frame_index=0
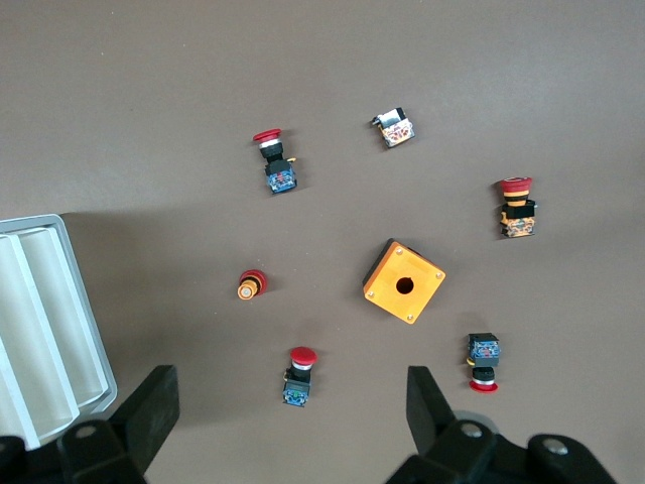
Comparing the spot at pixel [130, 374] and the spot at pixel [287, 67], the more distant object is the spot at pixel [130, 374].
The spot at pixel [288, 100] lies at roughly 50.2 cm from the camera.
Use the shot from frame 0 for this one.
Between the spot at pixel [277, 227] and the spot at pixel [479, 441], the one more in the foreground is the spot at pixel [479, 441].
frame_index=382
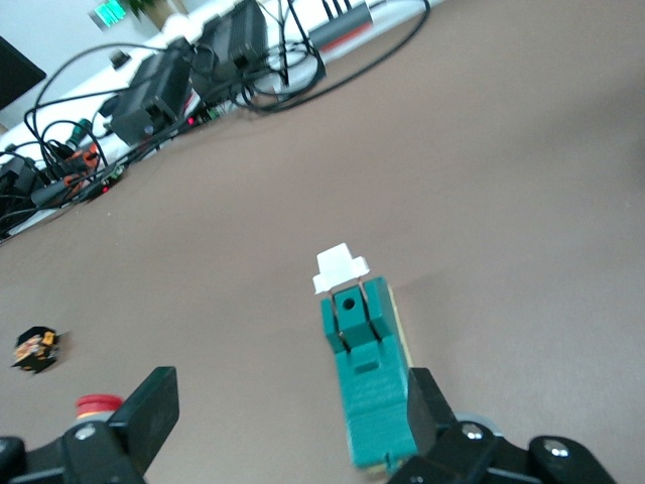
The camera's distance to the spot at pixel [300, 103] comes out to 52.1 cm.
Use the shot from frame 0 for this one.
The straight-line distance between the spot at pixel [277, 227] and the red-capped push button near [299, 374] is 20.7 cm.
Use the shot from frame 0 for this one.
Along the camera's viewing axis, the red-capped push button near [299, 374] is 54.4 cm out.
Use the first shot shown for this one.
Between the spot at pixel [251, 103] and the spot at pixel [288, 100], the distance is 4.9 cm.
